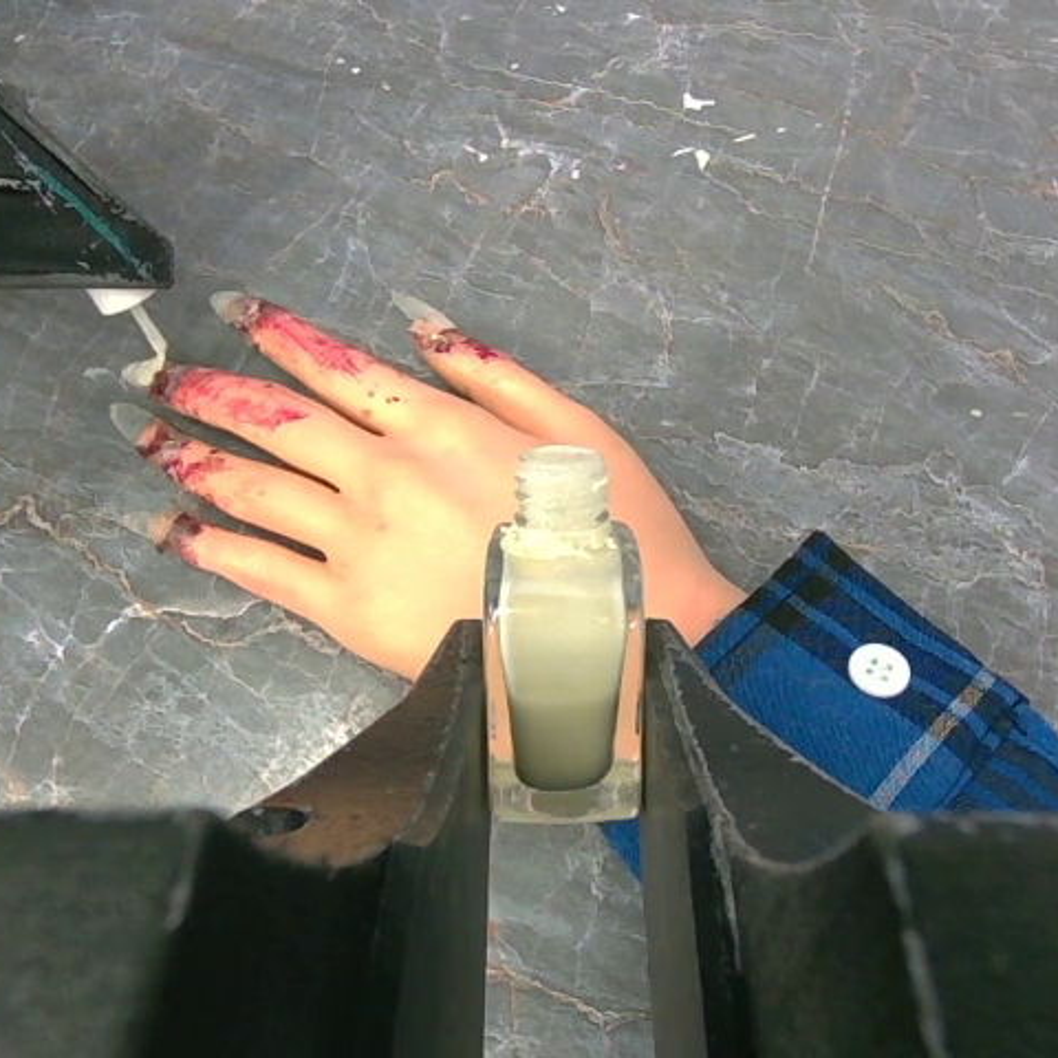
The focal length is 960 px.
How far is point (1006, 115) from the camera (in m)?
0.323
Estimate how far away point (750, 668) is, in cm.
19.6
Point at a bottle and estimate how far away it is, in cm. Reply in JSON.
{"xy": [563, 585], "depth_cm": 11.8}
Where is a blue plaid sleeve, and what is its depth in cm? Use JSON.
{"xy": [946, 748], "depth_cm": 18.6}
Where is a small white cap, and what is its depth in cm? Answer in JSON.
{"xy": [115, 303], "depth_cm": 25.0}
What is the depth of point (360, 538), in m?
0.226
